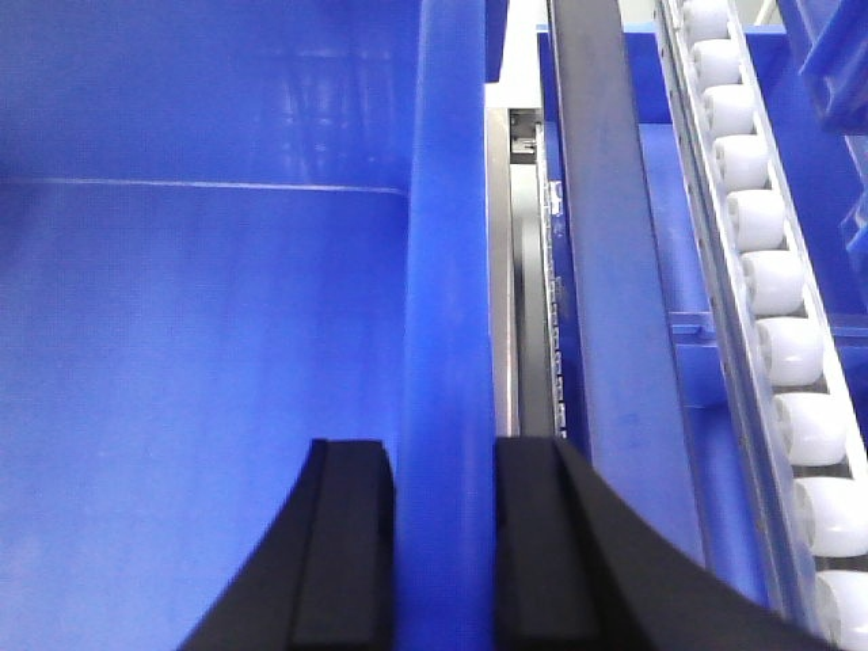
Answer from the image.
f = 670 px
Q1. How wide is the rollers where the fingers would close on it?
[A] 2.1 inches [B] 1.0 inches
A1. B

